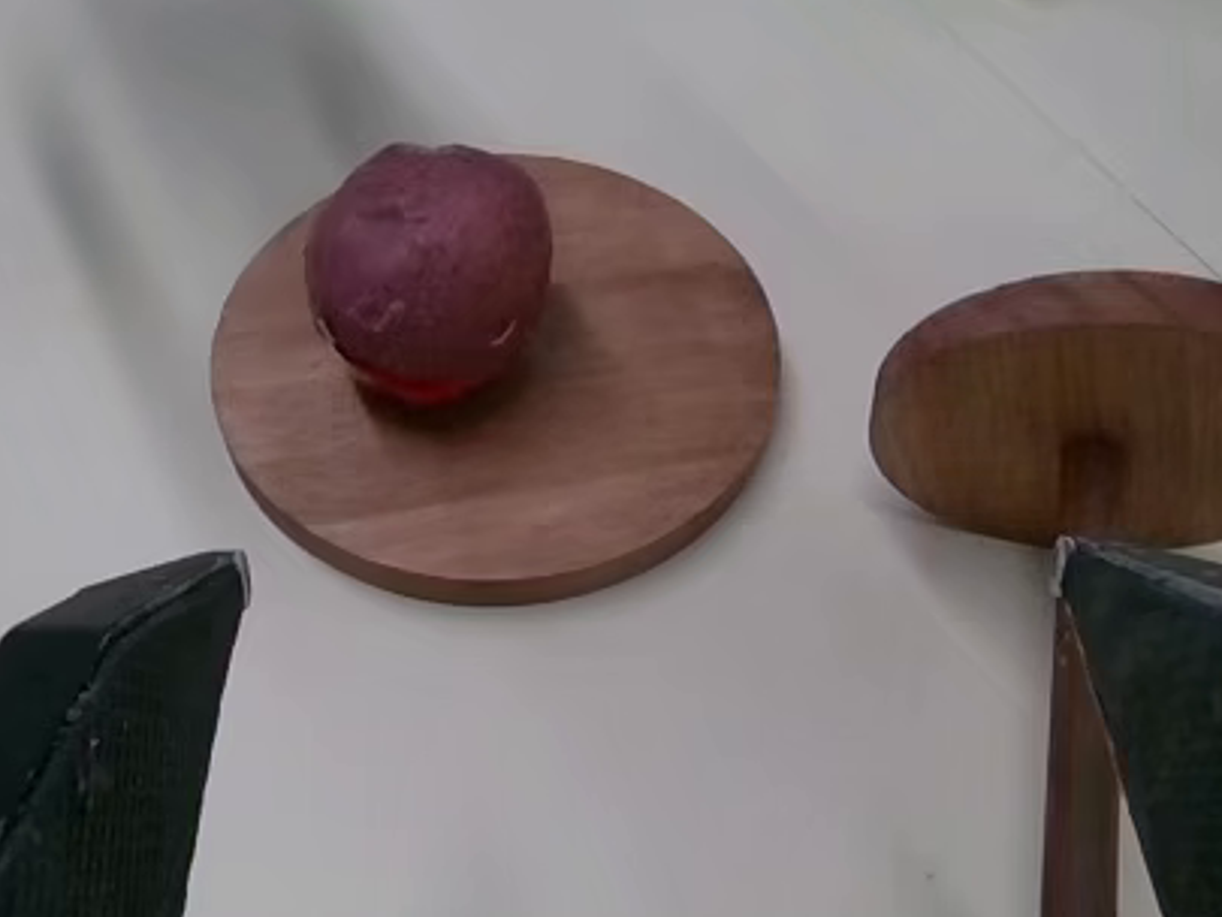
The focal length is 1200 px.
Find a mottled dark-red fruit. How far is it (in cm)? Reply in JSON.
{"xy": [432, 236], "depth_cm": 25.1}
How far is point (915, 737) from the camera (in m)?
0.252
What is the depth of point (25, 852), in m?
0.062
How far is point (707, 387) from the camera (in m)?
0.294
